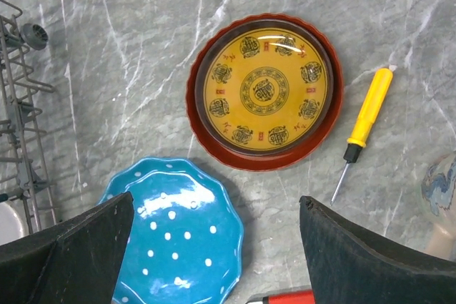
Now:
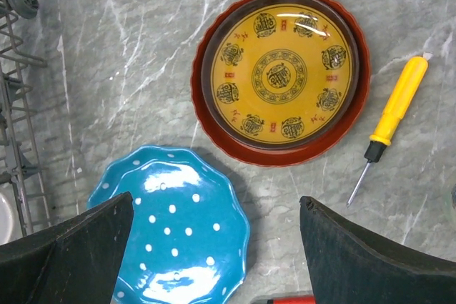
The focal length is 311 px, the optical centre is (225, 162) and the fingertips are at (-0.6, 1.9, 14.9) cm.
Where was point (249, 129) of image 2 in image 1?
[240, 138]
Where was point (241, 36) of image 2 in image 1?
[229, 57]
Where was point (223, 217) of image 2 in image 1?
[219, 220]
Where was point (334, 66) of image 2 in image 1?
[312, 79]
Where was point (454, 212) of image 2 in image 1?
[423, 201]
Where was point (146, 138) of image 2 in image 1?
[146, 152]
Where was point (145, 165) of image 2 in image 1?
[146, 176]
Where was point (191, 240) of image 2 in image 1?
[190, 244]
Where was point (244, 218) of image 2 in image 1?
[238, 221]
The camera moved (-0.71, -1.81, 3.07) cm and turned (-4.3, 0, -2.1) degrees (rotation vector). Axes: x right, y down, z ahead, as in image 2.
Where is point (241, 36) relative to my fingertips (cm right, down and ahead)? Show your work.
In image 1: (229, 57)
Lens distortion: small
Without the rotation = (229, 57) rotated by (4.3, 0, 2.1) degrees = (234, 31)
Parallax in x = 234 - 241 = -7 px, too small to triangulate
Depth by eye ~ 32.1 cm
Right of the camera = (x - centre x) * depth / focal length = (241 - 225) * 32.1 / 311 = 1.7 cm
Down from the camera = (y - centre y) * depth / focal length = (36 - 162) * 32.1 / 311 = -13.0 cm
From the fingertips = (right, down, depth) - fingertips = (1.7, -13.0, 32.1) - (-0.6, 1.9, 14.9) = (2.3, -14.9, 17.2) cm
If I closed now, would that point be between the fingertips? no
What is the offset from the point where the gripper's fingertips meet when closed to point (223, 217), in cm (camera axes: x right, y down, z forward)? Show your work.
In image 1: (219, 220)
Lens distortion: small
Without the rotation = (219, 220) rotated by (4.3, 0, 2.1) degrees = (217, 196)
Parallax in y = 196 - 217 = -21 px
Pixels from centre = 196 - 162 = 34 px
Depth = (focal length * move down - pixels from centre * move ahead) / parallax = (311 * (-1.81) - 34 * 3.07) / (-21) = (-562.91 - 104.38) / (-21) = -667.29 / (-21) = 31.8 cm
Right of the camera = (x - centre x) * depth / focal length = (223 - 225) * 31.8 / 311 = -0.2 cm
Down from the camera = (y - centre y) * depth / focal length = (217 - 162) * 31.8 / 311 = 5.6 cm
From the fingertips = (right, down, depth) - fingertips = (-0.2, 5.6, 31.8) - (-0.6, 1.9, 14.9) = (0.4, 3.7, 16.9) cm
If I closed now, would that point be between the fingertips? no
